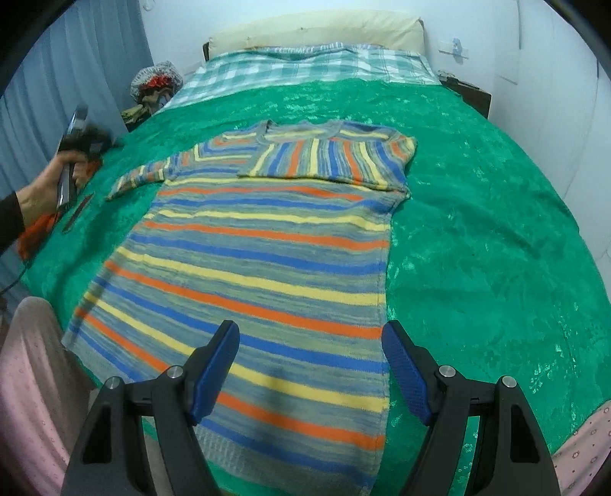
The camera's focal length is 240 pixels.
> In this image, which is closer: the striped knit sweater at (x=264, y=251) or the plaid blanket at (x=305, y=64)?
The nearer one is the striped knit sweater.
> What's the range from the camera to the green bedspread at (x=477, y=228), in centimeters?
I'd estimate 21cm.
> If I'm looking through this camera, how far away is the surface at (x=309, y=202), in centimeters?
Roughly 26cm.
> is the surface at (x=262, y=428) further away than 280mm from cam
No.
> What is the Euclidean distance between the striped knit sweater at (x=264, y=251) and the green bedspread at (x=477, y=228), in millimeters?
I get 231mm.
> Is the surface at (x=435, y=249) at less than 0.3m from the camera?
Yes.
